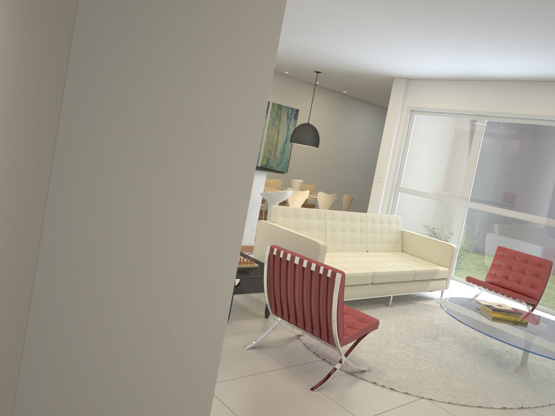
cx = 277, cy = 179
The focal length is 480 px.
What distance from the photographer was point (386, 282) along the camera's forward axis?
532cm

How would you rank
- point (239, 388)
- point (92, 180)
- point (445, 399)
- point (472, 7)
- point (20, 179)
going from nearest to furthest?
point (92, 180) → point (20, 179) → point (239, 388) → point (445, 399) → point (472, 7)

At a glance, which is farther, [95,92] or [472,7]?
[472,7]

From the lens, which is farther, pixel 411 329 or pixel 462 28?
pixel 462 28

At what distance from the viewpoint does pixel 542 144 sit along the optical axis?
22.5 feet

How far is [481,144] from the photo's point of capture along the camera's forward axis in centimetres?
755

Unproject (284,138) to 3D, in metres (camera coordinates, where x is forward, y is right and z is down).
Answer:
(11.07, 0.17, -0.94)

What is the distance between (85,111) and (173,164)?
37 cm

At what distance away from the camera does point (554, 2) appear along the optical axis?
409 centimetres

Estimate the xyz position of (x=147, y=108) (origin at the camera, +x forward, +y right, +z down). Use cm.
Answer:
(170, -46, -25)

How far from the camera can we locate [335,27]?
6.13 m

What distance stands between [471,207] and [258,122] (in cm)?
640

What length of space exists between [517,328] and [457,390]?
3.05 feet

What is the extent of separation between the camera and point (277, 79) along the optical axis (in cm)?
1066

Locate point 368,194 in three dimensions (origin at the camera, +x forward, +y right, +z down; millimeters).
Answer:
(13433, 2557, 406)

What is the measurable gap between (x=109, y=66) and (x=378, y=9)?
4.15 metres

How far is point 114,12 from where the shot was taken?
1570mm

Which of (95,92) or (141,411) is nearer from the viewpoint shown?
(95,92)

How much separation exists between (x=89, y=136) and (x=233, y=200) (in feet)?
2.13

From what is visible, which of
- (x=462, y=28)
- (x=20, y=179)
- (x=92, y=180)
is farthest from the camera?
(x=462, y=28)

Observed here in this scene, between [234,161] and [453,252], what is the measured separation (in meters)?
4.91

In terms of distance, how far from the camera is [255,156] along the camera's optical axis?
2.05 meters

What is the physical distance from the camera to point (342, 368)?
11.8 feet
